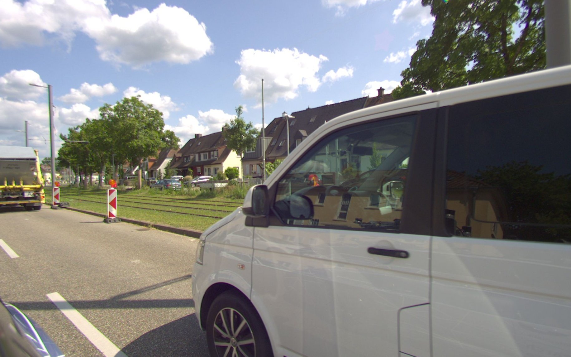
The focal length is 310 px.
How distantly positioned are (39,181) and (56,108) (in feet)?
34.0

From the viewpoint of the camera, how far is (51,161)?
2338 cm

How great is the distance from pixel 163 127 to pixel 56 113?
12865mm

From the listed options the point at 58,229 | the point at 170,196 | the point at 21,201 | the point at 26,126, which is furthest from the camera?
the point at 26,126

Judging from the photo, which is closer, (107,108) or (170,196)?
(170,196)

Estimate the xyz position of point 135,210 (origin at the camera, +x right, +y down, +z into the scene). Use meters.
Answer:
(-7.57, 1.58, 15.57)

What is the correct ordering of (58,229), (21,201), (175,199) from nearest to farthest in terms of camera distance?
(58,229) → (21,201) → (175,199)

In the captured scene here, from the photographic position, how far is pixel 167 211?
49.3ft

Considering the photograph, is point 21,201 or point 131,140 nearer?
point 21,201

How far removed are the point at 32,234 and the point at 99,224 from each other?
2171 millimetres

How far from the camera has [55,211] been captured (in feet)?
53.4

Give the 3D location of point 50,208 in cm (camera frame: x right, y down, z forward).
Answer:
(-1372, 167, 1789)

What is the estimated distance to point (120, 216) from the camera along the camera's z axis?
11966 millimetres

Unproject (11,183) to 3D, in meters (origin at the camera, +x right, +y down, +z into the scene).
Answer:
(-13.53, 0.25, 15.09)

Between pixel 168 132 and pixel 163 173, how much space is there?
35.4 metres

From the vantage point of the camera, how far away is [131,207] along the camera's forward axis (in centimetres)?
1734

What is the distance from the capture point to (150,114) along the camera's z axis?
37.6 metres

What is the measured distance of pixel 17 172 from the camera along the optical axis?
48.9 feet

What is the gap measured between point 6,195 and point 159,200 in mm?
9660

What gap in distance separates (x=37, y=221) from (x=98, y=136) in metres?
35.4

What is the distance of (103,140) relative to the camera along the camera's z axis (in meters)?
43.7

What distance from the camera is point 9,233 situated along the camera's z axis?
352 inches

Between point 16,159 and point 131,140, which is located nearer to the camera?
point 16,159
